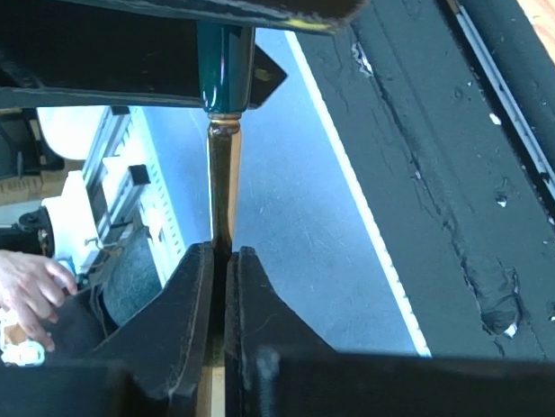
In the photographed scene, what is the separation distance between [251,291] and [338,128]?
32.6 centimetres

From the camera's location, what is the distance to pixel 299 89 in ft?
1.486

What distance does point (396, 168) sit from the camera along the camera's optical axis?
0.381 m

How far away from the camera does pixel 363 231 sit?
42.2 centimetres

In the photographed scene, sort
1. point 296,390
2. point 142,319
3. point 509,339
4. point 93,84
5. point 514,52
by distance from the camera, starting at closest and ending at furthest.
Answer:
point 296,390
point 142,319
point 93,84
point 514,52
point 509,339

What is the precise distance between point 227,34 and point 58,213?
3.269ft

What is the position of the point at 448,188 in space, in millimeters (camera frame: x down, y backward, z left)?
(-12, -350, -99)

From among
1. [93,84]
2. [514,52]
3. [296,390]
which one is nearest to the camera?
[296,390]

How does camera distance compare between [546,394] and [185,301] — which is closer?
[546,394]

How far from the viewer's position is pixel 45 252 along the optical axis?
103.2 centimetres

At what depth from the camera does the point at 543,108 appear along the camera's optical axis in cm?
30.3

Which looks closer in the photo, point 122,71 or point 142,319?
point 142,319

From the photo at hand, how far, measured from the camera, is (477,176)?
334 mm

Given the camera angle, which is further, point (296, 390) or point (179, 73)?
point (179, 73)

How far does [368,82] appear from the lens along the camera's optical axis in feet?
1.275

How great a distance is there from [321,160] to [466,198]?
13.3cm

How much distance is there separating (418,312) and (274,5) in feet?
1.026

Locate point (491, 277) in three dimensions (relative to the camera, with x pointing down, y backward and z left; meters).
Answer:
(0.038, -0.337, -0.118)

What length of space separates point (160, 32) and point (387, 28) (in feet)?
0.870

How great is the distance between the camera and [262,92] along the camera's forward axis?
139mm

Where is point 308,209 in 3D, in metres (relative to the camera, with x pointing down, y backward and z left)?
(0.000, -0.475, -0.023)

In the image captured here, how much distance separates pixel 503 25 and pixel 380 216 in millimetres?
143

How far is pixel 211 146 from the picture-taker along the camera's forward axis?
0.128 m
